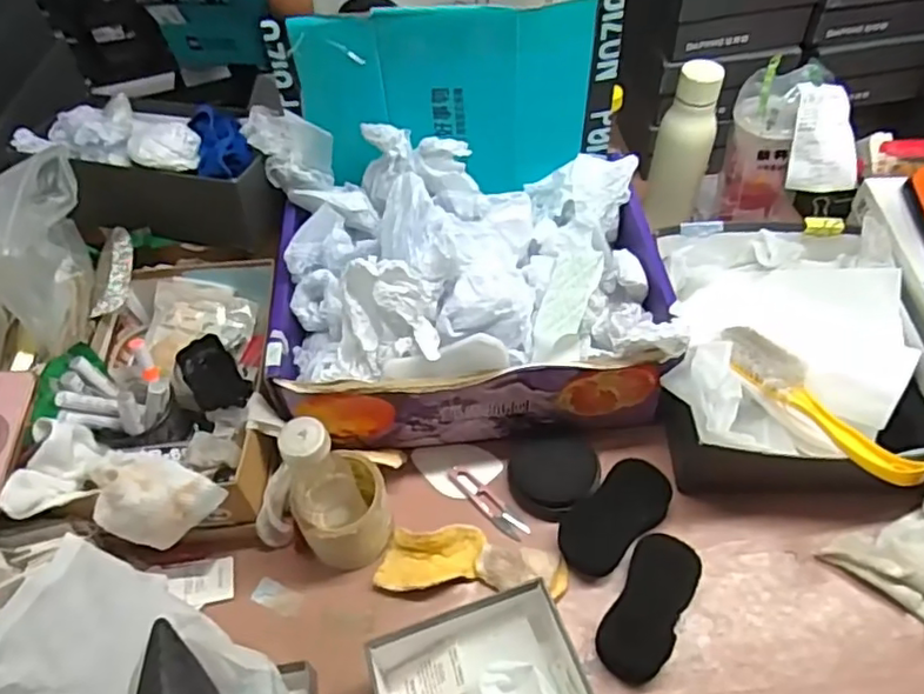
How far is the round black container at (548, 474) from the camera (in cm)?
70.1
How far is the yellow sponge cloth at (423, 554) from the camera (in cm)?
67.5
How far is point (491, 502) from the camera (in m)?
0.717
